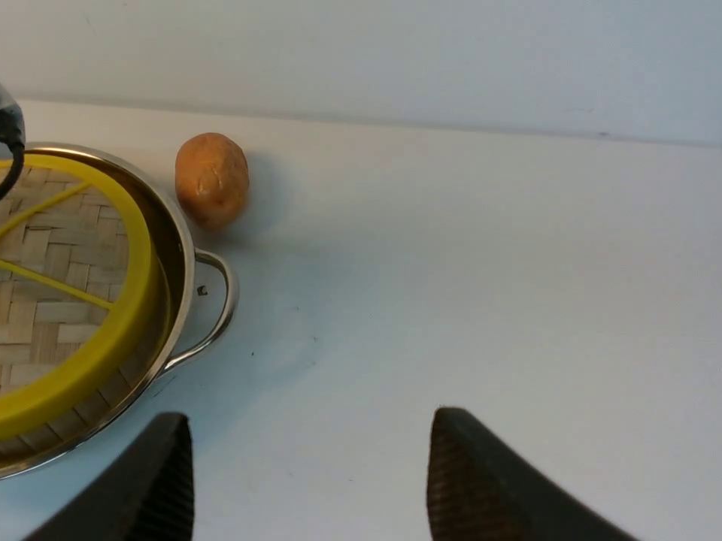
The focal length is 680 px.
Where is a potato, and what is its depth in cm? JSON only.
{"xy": [211, 179], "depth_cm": 54.1}
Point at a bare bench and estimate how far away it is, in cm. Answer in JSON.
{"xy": [466, 285], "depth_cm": 54.6}
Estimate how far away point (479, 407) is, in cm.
49.1
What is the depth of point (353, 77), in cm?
60.8
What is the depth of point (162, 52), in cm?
61.6
